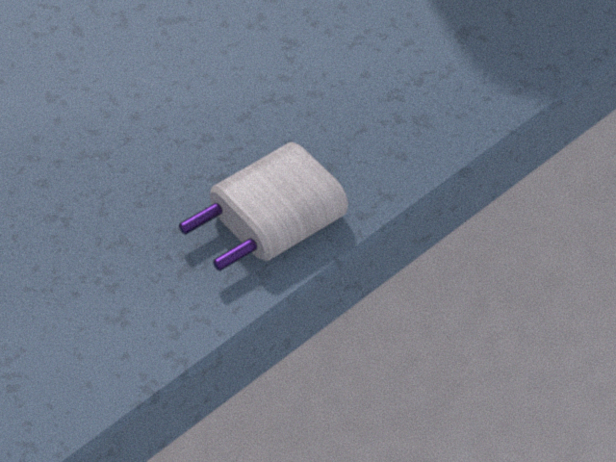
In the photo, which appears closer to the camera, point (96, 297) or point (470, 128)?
point (96, 297)

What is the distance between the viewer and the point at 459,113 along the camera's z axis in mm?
647

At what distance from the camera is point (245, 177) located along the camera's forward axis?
60.9 cm

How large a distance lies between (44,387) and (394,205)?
0.430 ft

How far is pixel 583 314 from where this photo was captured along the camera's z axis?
4.724ft

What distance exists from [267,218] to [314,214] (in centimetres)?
1.6

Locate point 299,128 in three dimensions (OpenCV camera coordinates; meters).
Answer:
(-0.003, -0.035, 0.643)

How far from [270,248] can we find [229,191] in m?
0.024

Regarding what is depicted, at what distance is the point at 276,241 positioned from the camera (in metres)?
0.597

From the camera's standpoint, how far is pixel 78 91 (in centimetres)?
65.6

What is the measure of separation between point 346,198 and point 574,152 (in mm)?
963

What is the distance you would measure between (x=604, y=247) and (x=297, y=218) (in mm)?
914

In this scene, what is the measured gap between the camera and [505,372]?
1.406 metres

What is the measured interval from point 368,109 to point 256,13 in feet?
0.204

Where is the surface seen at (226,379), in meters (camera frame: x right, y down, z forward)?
(-0.026, 0.047, 0.597)

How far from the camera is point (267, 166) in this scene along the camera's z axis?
0.612 metres

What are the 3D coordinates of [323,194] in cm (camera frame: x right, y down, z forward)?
(0.5, -1.2, 60.4)

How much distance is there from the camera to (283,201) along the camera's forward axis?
23.69 inches

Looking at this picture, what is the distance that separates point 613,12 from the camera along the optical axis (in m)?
0.678
